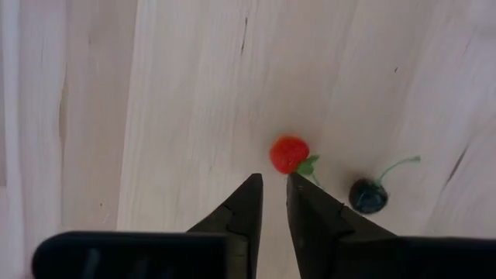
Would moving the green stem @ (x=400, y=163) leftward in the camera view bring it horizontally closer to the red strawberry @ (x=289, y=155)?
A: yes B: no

A

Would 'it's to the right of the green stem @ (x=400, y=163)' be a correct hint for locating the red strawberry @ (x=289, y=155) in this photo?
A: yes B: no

B

